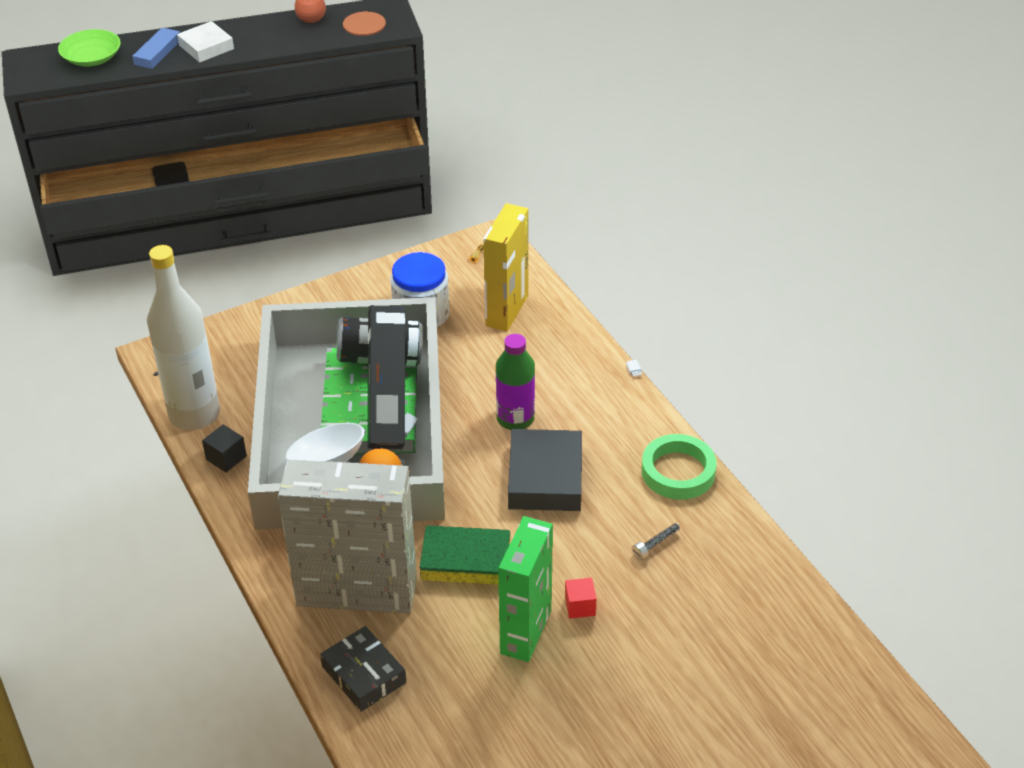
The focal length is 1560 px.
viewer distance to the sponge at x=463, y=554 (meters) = 2.06
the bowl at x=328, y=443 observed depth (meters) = 2.20
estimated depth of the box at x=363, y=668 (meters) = 1.92
